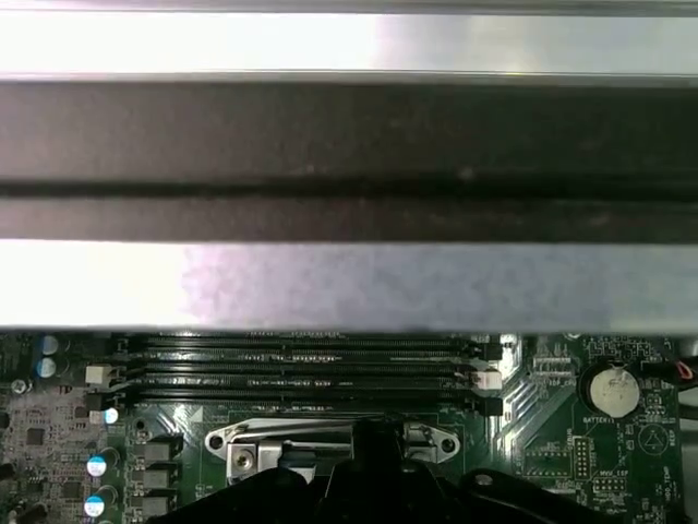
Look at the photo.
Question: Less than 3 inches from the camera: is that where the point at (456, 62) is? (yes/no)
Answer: no

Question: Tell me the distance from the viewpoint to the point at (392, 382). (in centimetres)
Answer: 17.7 centimetres

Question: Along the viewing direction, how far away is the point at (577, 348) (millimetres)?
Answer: 181 millimetres

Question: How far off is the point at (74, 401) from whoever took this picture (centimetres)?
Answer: 17.9 centimetres

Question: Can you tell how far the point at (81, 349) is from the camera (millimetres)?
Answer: 181 millimetres

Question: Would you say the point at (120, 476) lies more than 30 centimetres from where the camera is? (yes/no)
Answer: no

